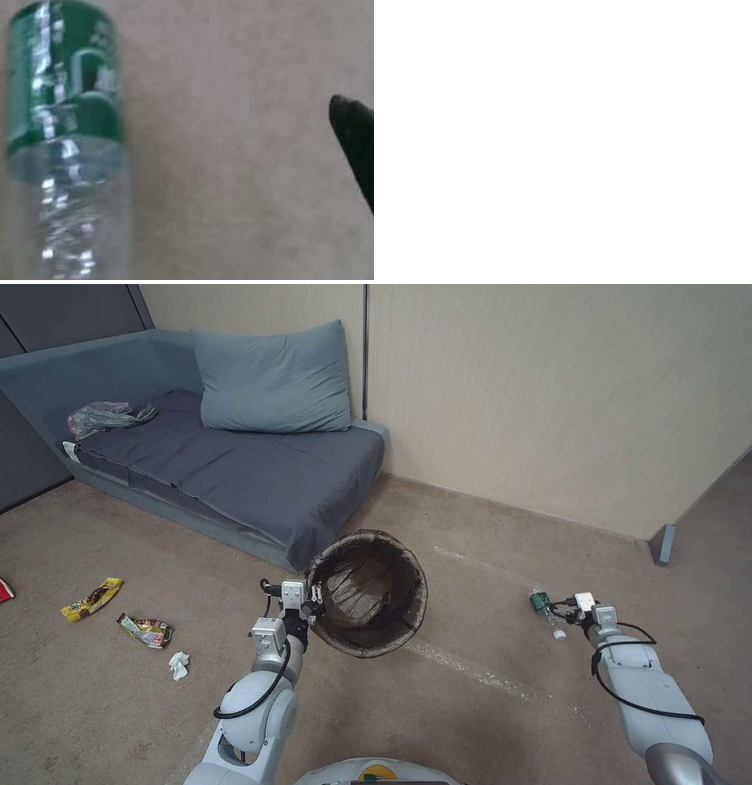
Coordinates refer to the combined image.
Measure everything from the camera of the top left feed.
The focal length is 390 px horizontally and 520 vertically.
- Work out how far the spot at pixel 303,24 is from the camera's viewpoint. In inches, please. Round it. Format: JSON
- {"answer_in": 13}
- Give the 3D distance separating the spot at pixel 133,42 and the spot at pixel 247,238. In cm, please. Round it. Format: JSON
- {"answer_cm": 12}
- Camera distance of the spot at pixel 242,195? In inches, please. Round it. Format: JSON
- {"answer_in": 10}
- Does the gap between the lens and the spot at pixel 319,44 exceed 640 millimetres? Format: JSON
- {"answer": false}
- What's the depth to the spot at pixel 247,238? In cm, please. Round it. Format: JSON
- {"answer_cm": 25}
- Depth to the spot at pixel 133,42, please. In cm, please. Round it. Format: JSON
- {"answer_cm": 25}
